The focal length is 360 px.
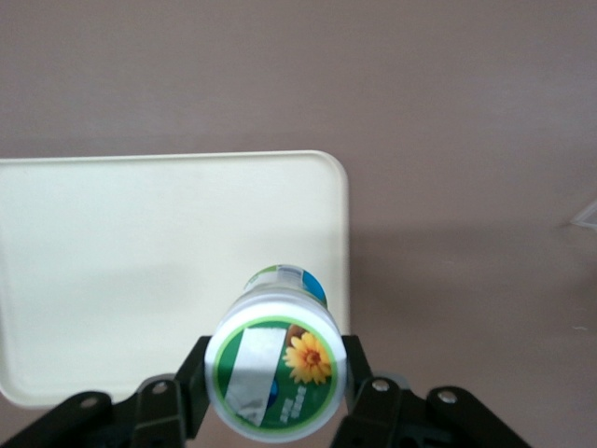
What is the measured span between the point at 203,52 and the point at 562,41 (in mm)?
361

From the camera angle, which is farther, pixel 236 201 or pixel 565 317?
pixel 565 317

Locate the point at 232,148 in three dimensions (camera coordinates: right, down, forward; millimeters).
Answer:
(-72, -78, 371)

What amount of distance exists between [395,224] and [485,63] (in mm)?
187

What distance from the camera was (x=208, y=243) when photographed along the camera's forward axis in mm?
384

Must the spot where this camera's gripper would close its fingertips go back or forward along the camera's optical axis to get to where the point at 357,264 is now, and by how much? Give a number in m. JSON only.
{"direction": "forward", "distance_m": 0.237}

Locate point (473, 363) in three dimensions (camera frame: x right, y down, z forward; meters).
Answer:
(0.196, 0.160, 0.411)

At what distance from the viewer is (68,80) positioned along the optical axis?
35.9cm

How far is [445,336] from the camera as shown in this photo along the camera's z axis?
1.330 feet

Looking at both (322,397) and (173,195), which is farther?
(173,195)

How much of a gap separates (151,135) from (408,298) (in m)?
0.324

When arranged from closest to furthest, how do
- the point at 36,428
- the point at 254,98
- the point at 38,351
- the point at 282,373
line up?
1. the point at 36,428
2. the point at 282,373
3. the point at 254,98
4. the point at 38,351

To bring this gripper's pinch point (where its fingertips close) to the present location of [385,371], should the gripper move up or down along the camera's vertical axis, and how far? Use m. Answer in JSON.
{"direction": "down", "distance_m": 0.115}

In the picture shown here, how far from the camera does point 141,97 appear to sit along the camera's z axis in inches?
14.28

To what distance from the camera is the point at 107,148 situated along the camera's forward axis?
370 millimetres

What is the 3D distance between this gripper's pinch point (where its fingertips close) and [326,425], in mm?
324

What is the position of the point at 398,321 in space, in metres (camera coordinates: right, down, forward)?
(0.107, 0.109, 0.402)

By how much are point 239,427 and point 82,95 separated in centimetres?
36.9

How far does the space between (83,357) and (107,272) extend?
0.348 ft

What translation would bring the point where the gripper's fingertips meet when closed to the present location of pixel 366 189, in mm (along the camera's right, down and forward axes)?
(76, -90, 225)

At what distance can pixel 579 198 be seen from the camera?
384mm

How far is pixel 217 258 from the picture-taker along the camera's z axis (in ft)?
1.269

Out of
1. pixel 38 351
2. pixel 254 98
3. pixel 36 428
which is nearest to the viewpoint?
pixel 36 428

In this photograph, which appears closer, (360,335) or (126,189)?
(126,189)

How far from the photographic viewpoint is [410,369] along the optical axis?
411 mm

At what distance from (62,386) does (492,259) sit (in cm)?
50.4

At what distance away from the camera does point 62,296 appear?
39.1 cm
